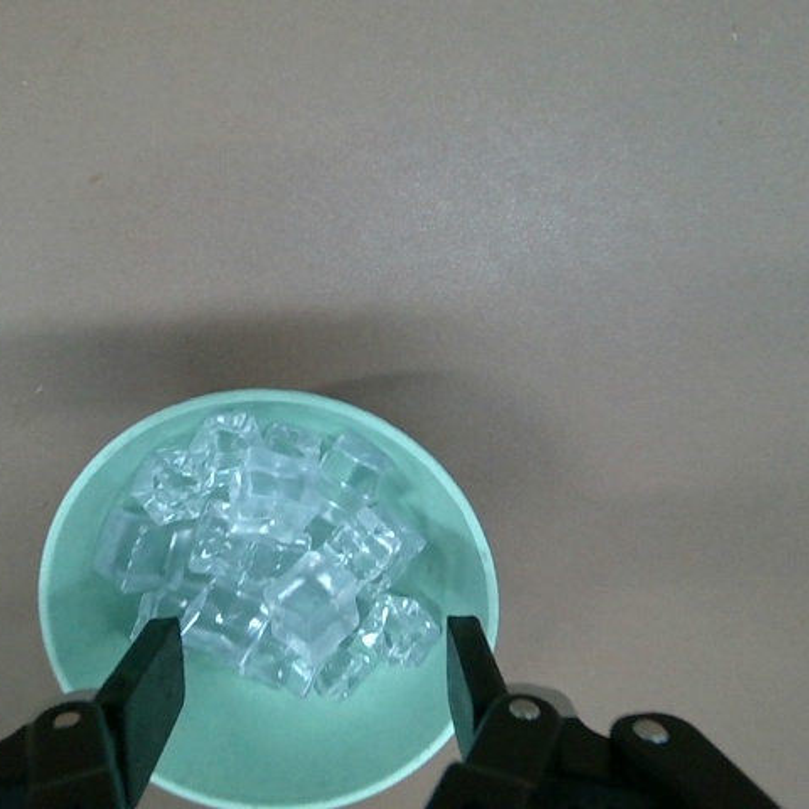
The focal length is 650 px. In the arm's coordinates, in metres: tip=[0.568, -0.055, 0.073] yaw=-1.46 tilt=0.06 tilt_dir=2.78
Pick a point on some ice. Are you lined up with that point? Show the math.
Ice: at (270, 546)
Going straight down, the gripper lands at: (326, 555)
Gap right in the picture ≈ -0.020 m
Gap up in the picture ≈ 0.002 m
Picture right, in the arm's axes = (cos(yaw), sin(yaw)) = (cos(-1.46), sin(-1.46)) = (0.111, -0.994)
Picture up, in the arm's axes = (-sin(yaw), cos(yaw)) = (0.994, 0.111)
Move = gap right × picture right + gap up × picture up = -0.020 × (0.111, -0.994) + 0.002 × (0.994, 0.111) = (0.000, 0.020) m
Goal = tip + move = (0.568, -0.055) + (0.000, 0.020) = (0.568, -0.035) m
Length of the move = √(0.000² + 0.020²) = 0.02000 m
Lined up (within 0.02 m)? 0.02000 ≥ 0.02, so no
